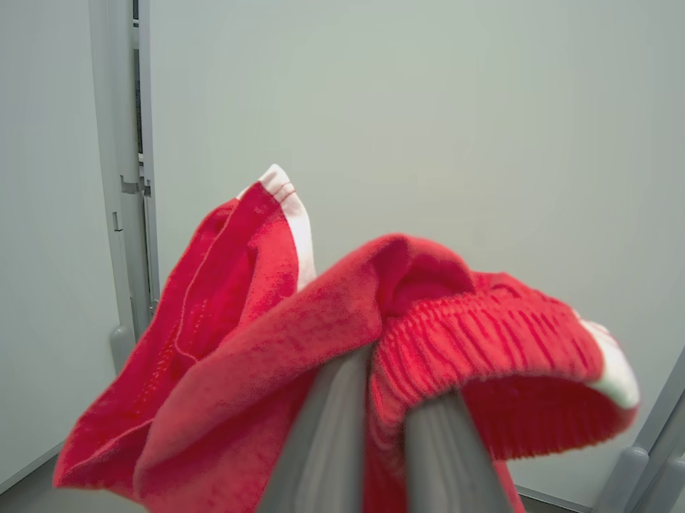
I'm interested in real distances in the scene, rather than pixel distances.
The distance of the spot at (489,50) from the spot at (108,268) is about 70.8 cm.
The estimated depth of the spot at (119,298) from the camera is 67.9 cm.
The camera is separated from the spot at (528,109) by 45.9 cm.
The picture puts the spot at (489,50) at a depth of 45.5 cm.
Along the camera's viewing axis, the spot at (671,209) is 43.0 cm out.
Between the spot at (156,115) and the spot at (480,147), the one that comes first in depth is the spot at (480,147).
